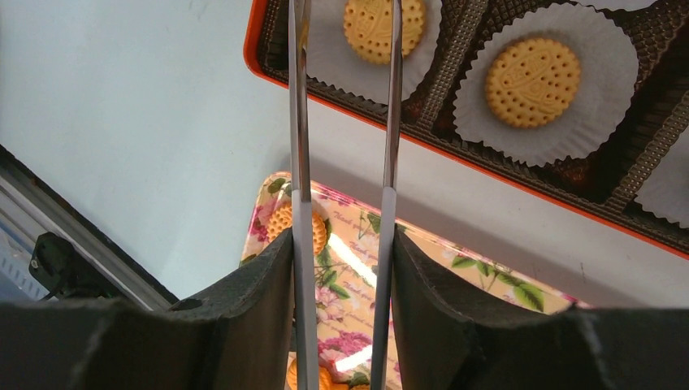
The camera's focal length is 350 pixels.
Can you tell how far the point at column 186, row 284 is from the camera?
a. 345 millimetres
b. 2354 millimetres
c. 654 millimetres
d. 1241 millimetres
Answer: a
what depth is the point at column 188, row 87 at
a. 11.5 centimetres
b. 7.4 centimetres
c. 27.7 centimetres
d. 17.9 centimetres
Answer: c
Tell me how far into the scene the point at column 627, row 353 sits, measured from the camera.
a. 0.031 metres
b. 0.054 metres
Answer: a
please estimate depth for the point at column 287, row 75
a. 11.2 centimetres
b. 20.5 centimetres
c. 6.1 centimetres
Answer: b
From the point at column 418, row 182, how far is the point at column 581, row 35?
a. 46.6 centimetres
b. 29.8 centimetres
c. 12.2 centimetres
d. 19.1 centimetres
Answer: c
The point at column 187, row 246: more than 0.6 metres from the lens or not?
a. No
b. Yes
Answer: a
